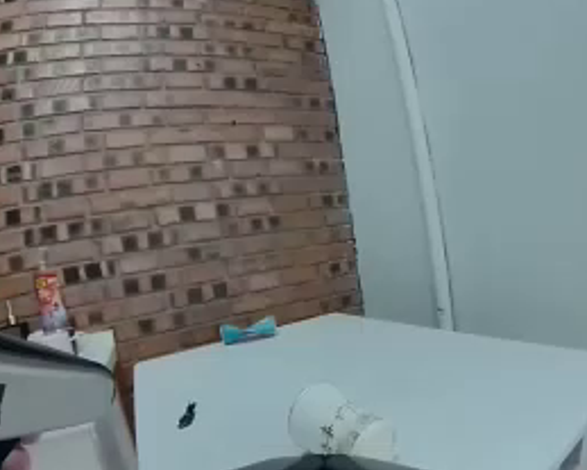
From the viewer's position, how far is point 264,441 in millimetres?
340

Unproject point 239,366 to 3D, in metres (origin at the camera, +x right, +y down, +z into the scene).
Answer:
(-0.111, 0.256, 0.637)

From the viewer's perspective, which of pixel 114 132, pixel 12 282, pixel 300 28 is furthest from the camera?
pixel 300 28

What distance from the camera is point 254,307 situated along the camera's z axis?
3.453 ft

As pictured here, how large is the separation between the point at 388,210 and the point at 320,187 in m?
0.269

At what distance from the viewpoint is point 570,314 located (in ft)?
1.778

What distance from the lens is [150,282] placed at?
0.936 m

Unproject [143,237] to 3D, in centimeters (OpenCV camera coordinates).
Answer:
(-42.6, -0.1, 94.4)

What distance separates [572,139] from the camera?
20.72 inches

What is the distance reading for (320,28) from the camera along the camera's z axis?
1.270 meters

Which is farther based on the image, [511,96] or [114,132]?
[114,132]

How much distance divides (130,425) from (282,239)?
2.412 feet

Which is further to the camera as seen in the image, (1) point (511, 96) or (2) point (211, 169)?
(2) point (211, 169)

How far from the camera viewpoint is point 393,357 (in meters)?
0.546

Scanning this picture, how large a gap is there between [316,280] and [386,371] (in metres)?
0.658

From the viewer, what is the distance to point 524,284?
638 mm

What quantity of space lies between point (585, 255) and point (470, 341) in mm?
283

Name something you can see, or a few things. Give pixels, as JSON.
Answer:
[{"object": "cup", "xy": [341, 427]}]
